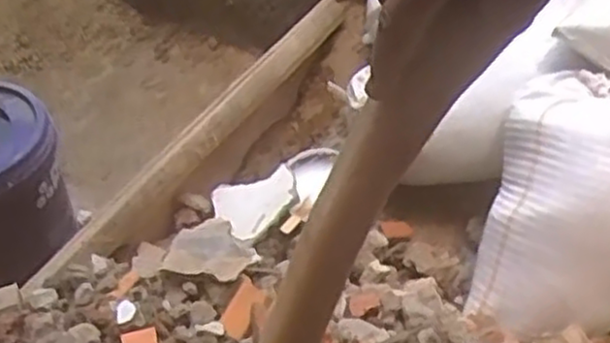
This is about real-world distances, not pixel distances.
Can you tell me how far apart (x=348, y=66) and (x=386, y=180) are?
1279 millimetres

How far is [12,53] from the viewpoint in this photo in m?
1.965

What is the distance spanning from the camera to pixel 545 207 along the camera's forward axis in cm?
122.5

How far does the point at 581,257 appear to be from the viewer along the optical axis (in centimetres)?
118.7

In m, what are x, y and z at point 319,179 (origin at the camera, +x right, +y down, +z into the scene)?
(0.028, 0.016, 1.434)

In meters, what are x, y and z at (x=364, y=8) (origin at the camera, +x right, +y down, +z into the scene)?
(0.132, -0.364, 1.659)

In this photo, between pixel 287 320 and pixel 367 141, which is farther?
pixel 287 320

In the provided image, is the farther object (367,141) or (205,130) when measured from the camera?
(205,130)

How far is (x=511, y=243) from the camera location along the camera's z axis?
4.141ft

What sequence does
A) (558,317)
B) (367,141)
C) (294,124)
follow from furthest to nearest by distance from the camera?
1. (294,124)
2. (558,317)
3. (367,141)

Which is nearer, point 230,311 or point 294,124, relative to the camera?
point 230,311

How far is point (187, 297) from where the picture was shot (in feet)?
3.720

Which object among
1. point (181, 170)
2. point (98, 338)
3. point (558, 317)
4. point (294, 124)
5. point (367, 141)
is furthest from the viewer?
point (294, 124)

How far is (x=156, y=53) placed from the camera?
196.3cm

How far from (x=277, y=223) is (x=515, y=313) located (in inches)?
17.57

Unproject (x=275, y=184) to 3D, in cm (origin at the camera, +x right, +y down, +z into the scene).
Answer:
(-5.4, 2.4, 137.9)

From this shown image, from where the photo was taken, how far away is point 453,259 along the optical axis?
5.070 feet

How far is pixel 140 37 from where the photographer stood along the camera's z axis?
6.506 ft

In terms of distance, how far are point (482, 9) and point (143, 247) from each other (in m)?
1.077

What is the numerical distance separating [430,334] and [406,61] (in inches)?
29.72

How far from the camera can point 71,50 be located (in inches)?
77.01

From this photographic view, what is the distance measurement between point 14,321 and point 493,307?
777mm

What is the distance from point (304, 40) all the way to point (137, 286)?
27.13 inches
